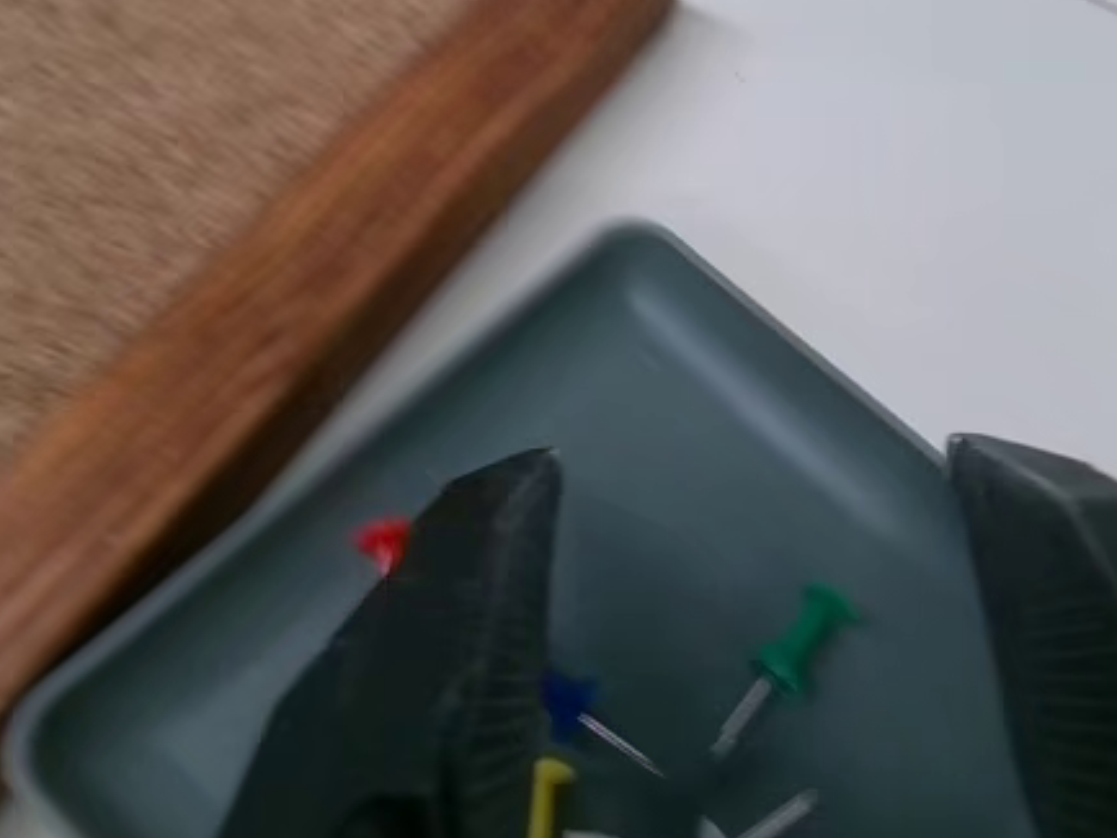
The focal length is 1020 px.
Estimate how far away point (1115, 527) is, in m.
0.075
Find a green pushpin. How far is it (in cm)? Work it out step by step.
Position in the image: (785, 661)
Endpoints: (719, 758), (838, 593)
Size in pixels = √((838 - 719)² + (758 - 593)²) = 203 px
Physical size ≈ 2.3 cm
Distance from the camera = focal length · physical size / size in pixels = 1020 · 2.3 / 203 = 11.6 cm
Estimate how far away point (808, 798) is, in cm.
11.0
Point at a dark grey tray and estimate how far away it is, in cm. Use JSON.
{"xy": [733, 475], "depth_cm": 12.4}
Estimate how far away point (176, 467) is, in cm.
10.7
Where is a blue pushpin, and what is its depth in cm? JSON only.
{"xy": [566, 694], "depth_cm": 11.0}
